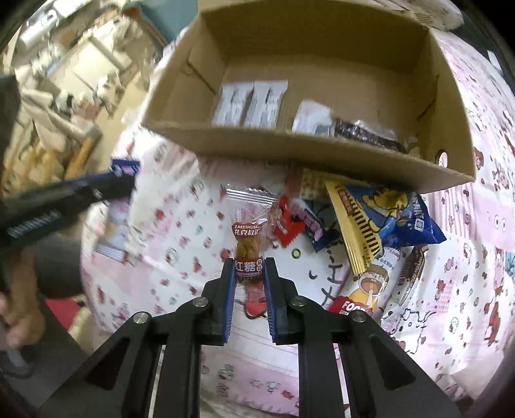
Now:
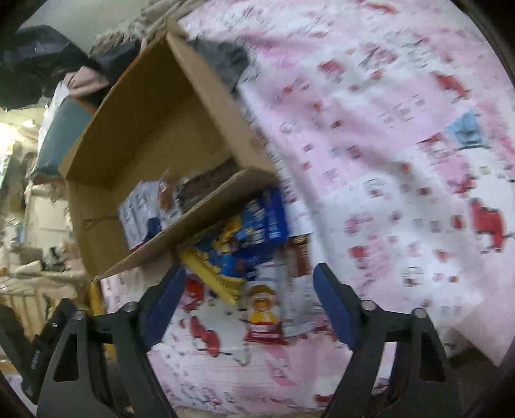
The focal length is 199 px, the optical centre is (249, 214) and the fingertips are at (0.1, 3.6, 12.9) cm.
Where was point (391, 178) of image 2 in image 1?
[475, 253]
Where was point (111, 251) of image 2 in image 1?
[188, 113]
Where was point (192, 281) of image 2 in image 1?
[292, 217]
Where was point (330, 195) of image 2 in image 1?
[448, 234]
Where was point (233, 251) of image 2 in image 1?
[397, 220]
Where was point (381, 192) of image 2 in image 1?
[468, 257]
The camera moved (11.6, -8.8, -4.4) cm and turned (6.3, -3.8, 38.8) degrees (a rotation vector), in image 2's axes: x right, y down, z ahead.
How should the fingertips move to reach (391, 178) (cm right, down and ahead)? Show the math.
Same point in image 1: (475, 253)
Lens distortion: too large to triangulate
Depth ≈ 13.5 cm
Right of the camera ≈ 12.0 cm
Down from the camera ≈ -3.0 cm
From the fingertips = (right, down, depth) − fingertips = (12.0, -3.0, 13.5) − (0.1, 3.6, 12.9) = (11.9, -6.6, 0.6) cm
Between the fingers? no
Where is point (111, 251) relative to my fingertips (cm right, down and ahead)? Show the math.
Same point in image 1: (188, 113)
Lens distortion: too large to triangulate
Depth ≈ 26.0 cm
Right of the camera ≈ -22.3 cm
Down from the camera ≈ 6.1 cm
From the fingertips = (right, down, depth) − fingertips = (-22.3, 6.1, 26.0) − (0.1, 3.6, 12.9) = (-22.4, 2.5, 13.1) cm
Between the fingers? no
